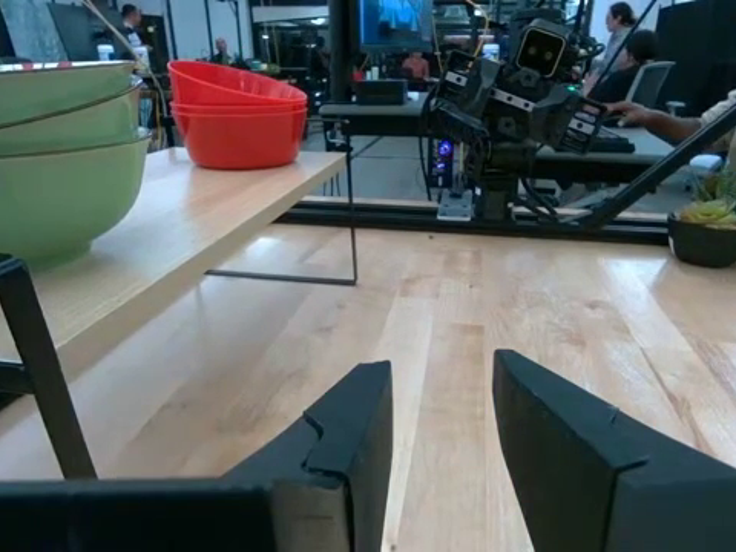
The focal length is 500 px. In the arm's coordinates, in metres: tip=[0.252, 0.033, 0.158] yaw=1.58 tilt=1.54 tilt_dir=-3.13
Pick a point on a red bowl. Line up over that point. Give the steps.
Red bowl: pixel (197, 86)
Where the gripper would land: below the picture
Offset right in the picture ≈ -0.164 m
Offset up in the picture ≈ 0.323 m
Picture right, in the arm's axes = (cos(yaw), sin(yaw)) = (cos(1.58), sin(1.58)) = (-0.009, 1.000)
Picture up, in the arm's axes = (-sin(yaw), cos(yaw)) = (-1.000, -0.009)
Move = offset right × picture right + offset up × picture up = -0.164 × (-0.009, 1.000) + 0.323 × (-1.000, -0.009) = (-0.322, -0.167) m
New position = tip + move = (0.252, 0.033) + (-0.322, -0.167) = (-0.070, -0.134) m
Length of the move = √((-0.322)² + (-0.167)²) = 0.363 m
Lined up already (within 0.02 m)? 0.363 ≥ 0.02, so no
